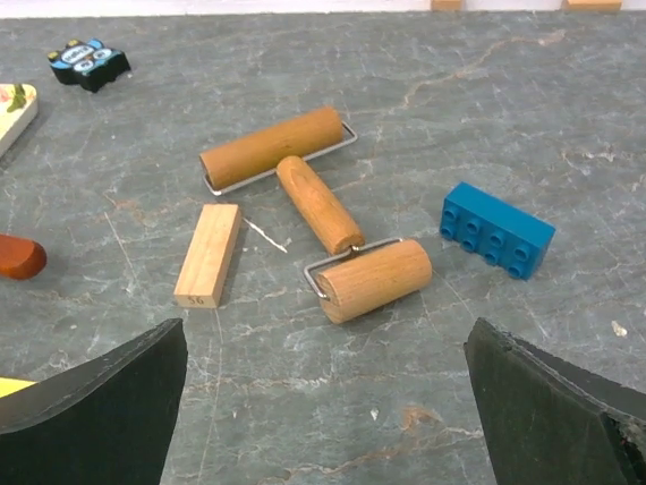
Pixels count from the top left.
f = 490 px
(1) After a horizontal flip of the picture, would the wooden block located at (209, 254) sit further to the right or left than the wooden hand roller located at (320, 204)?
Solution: right
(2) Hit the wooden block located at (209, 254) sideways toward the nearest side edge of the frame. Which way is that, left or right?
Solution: left
